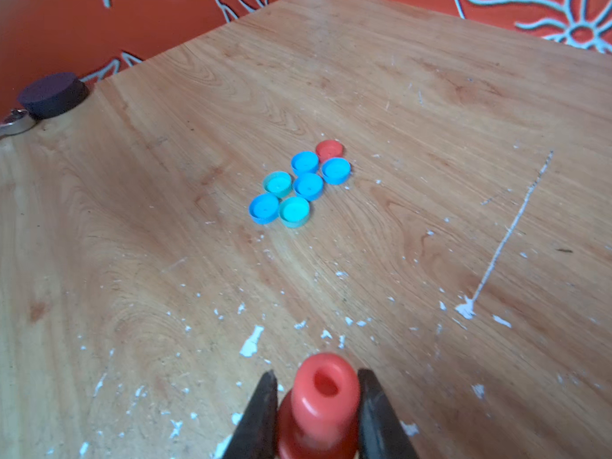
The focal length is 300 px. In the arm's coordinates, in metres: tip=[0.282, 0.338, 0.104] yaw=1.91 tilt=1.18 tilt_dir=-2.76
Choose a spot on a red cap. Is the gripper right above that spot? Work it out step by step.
Red cap: at (329, 149)
Going straight down, the gripper lands at: (338, 432)
Gap right in the picture ≈ 0.000 m
Gap up in the picture ≈ 0.212 m
Picture right, in the arm's axes = (cos(yaw), sin(yaw)) = (cos(1.91), sin(1.91)) = (-0.333, 0.943)
Picture up, in the arm's axes = (-sin(yaw), cos(yaw)) = (-0.943, -0.333)
Move = gap right · picture right + gap up · picture up = 0.000 · (-0.333, 0.943) + 0.212 · (-0.943, -0.333) = (-0.200, -0.071) m
Target = tip + move = (0.282, 0.338) + (-0.200, -0.071) = (0.082, 0.267) m
Length of the move = √((-0.200)² + (-0.071)²) = 0.212 m
Lined up (within 0.02 m)? 0.212 ≥ 0.02, so no
